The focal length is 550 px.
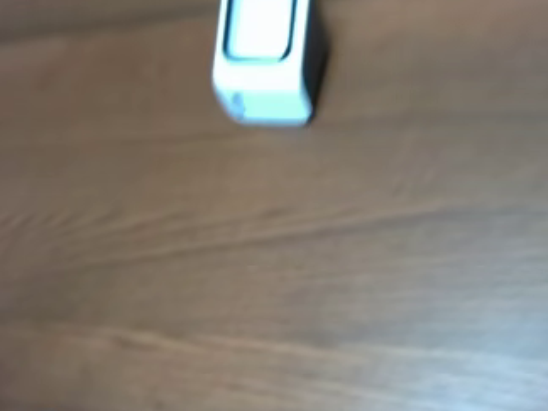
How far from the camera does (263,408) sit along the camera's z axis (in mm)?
437

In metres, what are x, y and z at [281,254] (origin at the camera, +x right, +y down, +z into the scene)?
(0.009, 0.044, 0.491)

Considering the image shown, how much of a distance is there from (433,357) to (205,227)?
9.74 inches

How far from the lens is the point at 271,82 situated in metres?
0.504

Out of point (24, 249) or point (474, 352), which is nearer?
point (474, 352)

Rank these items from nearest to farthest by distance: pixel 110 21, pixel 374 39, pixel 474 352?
pixel 474 352 → pixel 374 39 → pixel 110 21

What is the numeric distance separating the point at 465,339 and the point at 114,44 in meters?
0.544

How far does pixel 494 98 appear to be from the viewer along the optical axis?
475mm

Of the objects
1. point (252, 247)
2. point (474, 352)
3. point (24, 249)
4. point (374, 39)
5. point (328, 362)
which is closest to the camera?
point (474, 352)

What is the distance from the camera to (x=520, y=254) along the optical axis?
0.408 metres

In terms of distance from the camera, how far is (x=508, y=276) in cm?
40.5

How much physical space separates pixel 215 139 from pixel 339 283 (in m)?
0.212

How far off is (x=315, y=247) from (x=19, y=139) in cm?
41.6

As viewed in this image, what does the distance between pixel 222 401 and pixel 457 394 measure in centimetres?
19.2

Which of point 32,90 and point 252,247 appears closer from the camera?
point 252,247

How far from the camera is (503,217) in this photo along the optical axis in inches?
16.78

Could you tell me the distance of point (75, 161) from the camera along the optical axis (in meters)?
0.642

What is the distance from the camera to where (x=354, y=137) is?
514 mm

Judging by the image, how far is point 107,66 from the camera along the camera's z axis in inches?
27.21

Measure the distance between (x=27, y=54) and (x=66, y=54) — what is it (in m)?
0.067

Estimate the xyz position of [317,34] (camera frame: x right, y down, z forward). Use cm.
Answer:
(4.3, -16.2, 53.2)

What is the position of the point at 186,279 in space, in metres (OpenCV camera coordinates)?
(-0.079, 0.070, 0.518)
